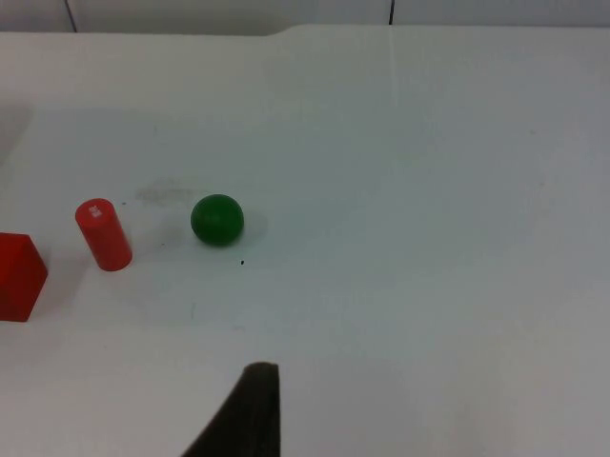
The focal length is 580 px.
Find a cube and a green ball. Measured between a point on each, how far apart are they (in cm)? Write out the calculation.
Cube: at (19, 276), depth ≈ 43.2 cm
Green ball: at (217, 219), depth ≈ 47.4 cm
Gap in the image plane ≈ 14.6 cm
Depth gap = 47.4 - 43.2 = 4.2 cm
Straight-line distance = sqrt(gap in the image plane^2 + depth gap^2) = sqrt(14.6^2 + 4.2^2) = 15.2 cm
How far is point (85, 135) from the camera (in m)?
0.594
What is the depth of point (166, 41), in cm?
70.9
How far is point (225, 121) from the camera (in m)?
0.610
